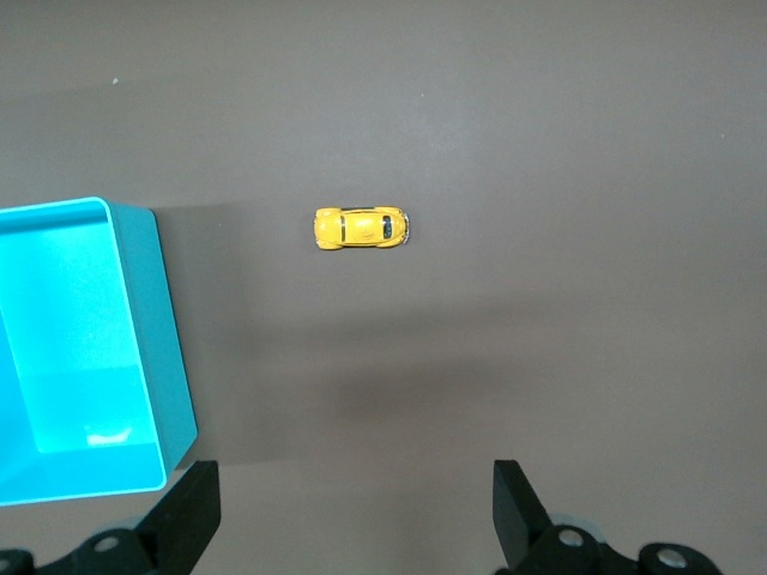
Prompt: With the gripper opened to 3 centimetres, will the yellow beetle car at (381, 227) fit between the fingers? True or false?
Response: False.

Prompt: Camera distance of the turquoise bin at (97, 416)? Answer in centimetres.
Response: 60.6

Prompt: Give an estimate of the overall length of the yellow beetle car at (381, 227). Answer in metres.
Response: 0.106

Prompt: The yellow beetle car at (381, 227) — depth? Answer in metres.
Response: 0.520

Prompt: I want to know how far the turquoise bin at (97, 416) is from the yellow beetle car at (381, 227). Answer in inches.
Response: 17.8

